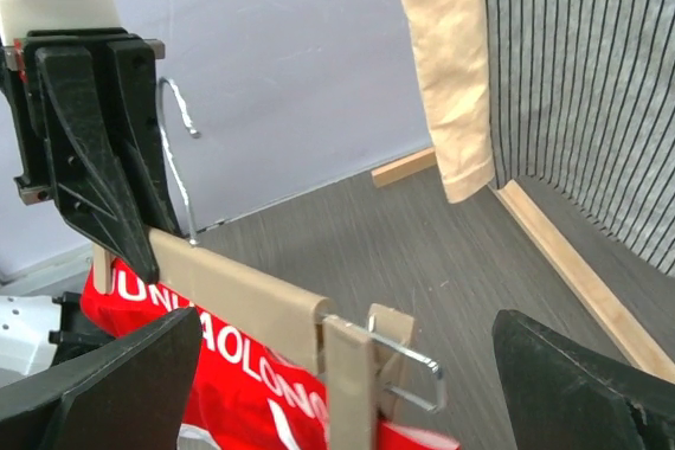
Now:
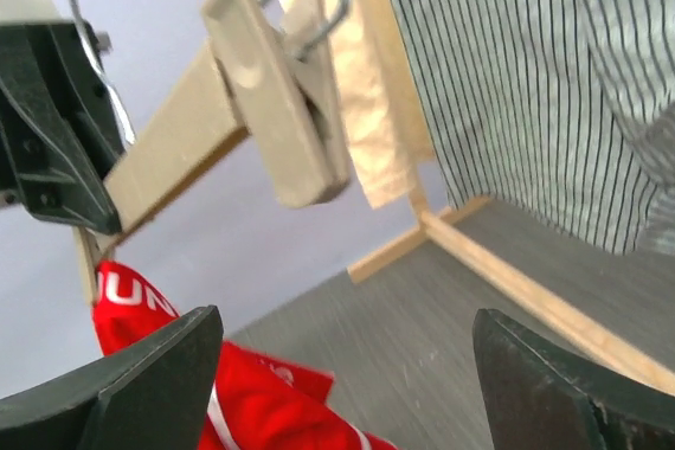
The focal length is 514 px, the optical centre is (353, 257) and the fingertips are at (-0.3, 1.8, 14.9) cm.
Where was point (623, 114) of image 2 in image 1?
out of view
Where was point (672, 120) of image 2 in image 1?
out of view
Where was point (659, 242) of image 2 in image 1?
out of view
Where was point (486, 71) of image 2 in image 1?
[578, 60]
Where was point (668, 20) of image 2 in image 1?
out of view
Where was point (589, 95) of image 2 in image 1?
out of view
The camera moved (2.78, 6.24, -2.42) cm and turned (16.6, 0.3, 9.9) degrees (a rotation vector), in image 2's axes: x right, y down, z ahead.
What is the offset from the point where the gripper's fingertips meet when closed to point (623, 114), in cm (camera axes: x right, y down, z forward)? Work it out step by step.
Match in image 1: out of view, so can't triangulate
Depth by eye ~ 27.0 cm
Right of the camera = (x - centre x) * depth / focal length = (623 - 353) * 27.0 / 514 = 14.2 cm
Down from the camera = (y - centre y) * depth / focal length = (114 - 257) * 27.0 / 514 = -7.5 cm
From the fingertips = (right, down, depth) - fingertips = (14.2, -7.5, 27.0) - (-0.3, 1.8, 14.9) = (14.5, -9.3, 12.1) cm
Would the fingertips close on that exact spot? no
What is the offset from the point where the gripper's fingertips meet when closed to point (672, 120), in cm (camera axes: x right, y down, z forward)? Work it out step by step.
Match in image 1: out of view, so can't triangulate
Depth by eye ~ 25.3 cm
Right of the camera ~ 15.9 cm
Down from the camera ~ -6.8 cm
From the fingertips = (right, down, depth) - fingertips = (15.9, -6.8, 25.3) - (-0.3, 1.8, 14.9) = (16.2, -8.6, 10.4) cm
Would the fingertips close on that exact spot? no
